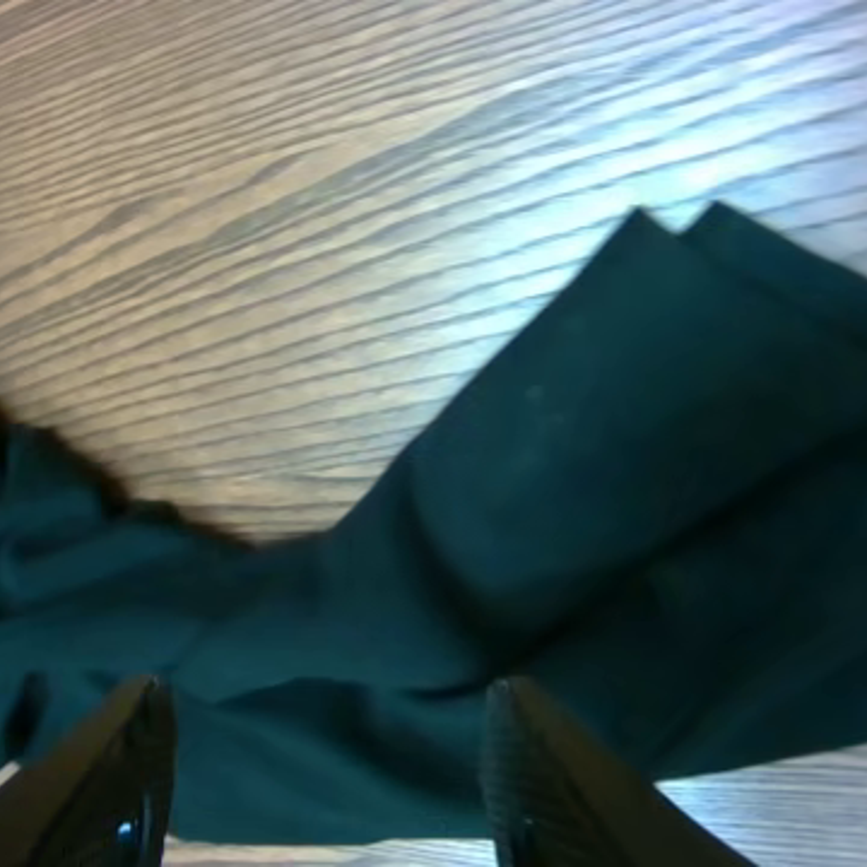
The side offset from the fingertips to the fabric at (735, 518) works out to 4.8 in right.
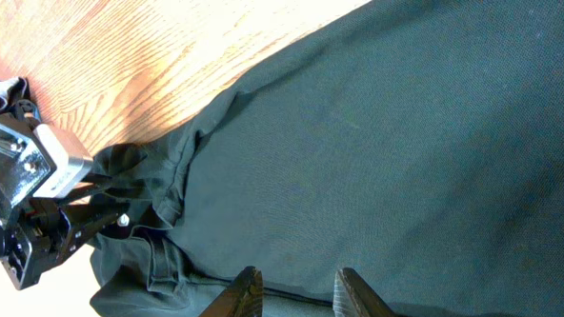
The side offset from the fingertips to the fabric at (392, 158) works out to 2.3 in right.
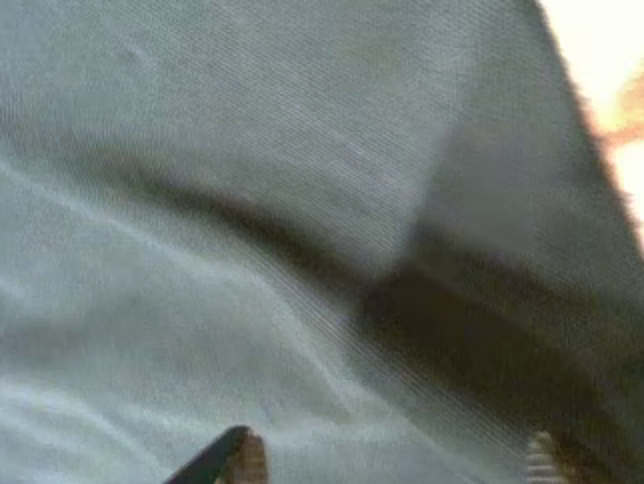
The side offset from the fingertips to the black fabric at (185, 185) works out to 2.0 in left.
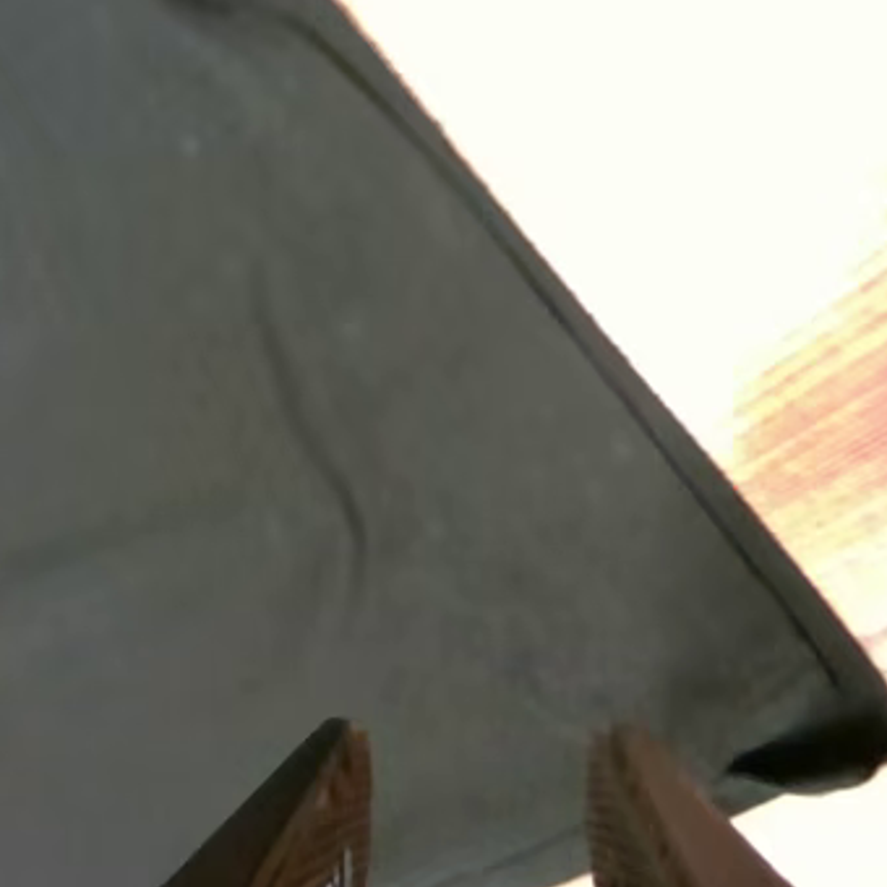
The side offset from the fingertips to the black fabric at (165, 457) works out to 3.8 in left.
